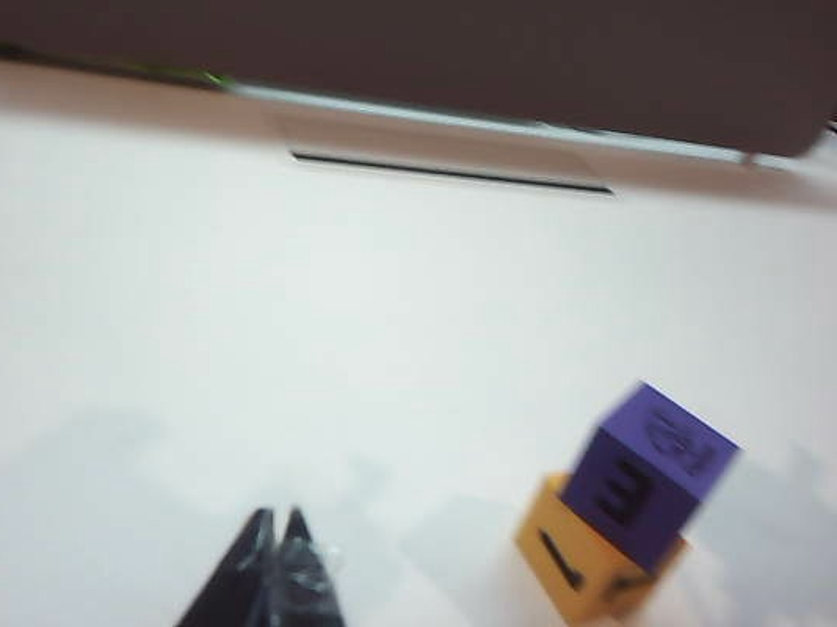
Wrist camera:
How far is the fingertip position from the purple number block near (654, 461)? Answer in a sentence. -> The distance separating the purple number block near (654, 461) from the fingertips is 26.3 centimetres.
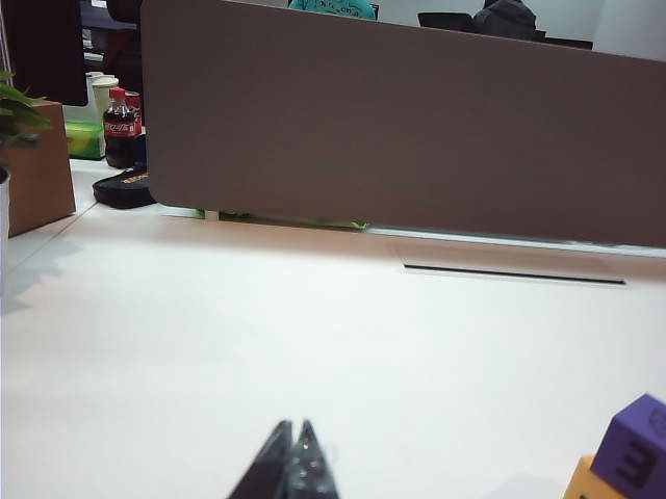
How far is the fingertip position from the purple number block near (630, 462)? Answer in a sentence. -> The distance separating the purple number block near (630, 462) from the fingertips is 31.7 centimetres.
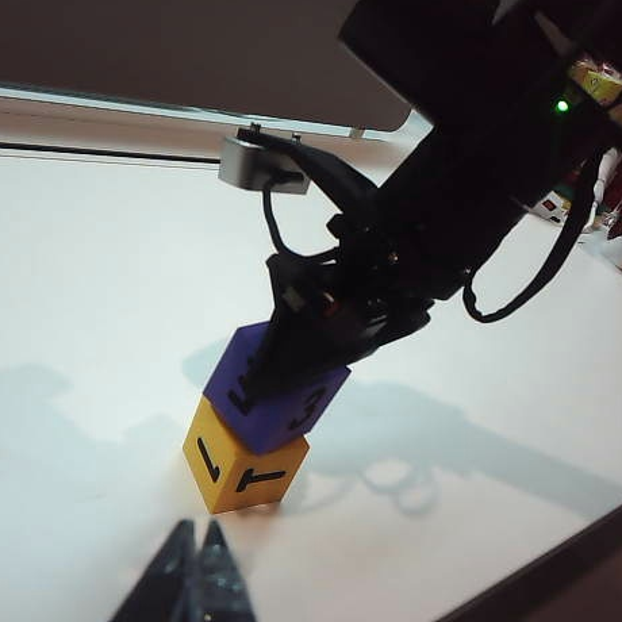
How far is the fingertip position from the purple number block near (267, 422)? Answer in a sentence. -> The distance separating the purple number block near (267, 422) from the fingertips is 23.7 centimetres.
